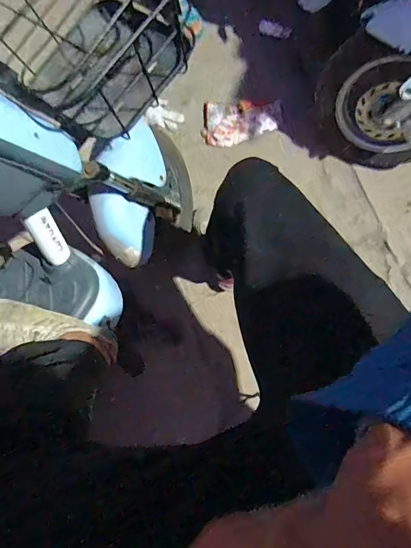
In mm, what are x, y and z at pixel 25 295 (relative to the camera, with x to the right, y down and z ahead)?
(-368, 44, 767)

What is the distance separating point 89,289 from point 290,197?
42.9 centimetres

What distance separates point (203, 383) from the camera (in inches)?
41.23

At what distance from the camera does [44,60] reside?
686 mm

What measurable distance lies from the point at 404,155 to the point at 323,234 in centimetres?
79.8

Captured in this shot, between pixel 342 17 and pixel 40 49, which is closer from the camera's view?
pixel 40 49

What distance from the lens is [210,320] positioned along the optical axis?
1.10m

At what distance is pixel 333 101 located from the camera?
44.67 inches

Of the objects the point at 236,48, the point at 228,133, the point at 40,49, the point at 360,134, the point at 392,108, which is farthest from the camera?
the point at 236,48

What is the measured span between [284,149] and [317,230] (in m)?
0.79

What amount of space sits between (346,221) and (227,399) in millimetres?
662

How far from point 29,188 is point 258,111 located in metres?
0.91

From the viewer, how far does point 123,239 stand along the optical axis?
85.9 centimetres

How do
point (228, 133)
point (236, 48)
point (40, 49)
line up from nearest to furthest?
point (40, 49)
point (228, 133)
point (236, 48)

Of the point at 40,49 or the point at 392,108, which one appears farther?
the point at 392,108

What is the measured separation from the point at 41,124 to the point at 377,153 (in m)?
1.01

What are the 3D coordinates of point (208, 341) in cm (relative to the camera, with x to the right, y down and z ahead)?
(1.0, 19.4, 108.8)

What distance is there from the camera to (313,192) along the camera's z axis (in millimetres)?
1212

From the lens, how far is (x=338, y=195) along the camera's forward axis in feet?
3.96

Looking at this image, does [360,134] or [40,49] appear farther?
[360,134]

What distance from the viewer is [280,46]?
1384 mm

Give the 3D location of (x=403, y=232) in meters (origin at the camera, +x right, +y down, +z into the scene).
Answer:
(0.627, -0.133, 1.191)

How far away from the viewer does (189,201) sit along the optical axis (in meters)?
1.14
